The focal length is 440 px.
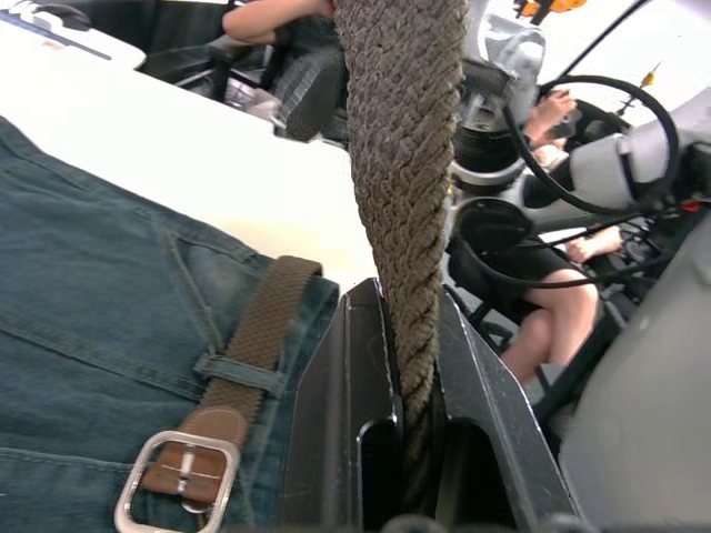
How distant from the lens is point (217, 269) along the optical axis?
318 millimetres

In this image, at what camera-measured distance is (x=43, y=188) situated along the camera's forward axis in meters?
0.316

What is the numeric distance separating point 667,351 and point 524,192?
0.164m

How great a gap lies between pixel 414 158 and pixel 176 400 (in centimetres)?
20.7

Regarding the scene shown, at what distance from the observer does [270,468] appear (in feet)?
0.701

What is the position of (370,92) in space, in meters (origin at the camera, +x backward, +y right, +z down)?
(-0.081, 0.003, -0.031)

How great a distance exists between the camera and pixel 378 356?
0.212 ft

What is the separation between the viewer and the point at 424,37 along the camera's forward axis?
69 mm

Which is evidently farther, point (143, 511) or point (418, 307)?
point (143, 511)

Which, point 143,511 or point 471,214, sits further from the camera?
point 471,214

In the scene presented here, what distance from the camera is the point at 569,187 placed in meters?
0.330

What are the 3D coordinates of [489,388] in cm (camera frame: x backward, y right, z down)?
(-6.2, 1.9, 1.8)

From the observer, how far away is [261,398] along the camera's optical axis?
0.793ft

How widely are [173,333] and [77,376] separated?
0.055 metres

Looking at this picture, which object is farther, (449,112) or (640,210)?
(640,210)

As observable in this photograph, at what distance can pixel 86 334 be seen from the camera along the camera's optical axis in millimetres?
238

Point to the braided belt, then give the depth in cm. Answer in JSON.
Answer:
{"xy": [404, 200], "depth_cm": 6.8}

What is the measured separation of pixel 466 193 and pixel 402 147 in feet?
1.048
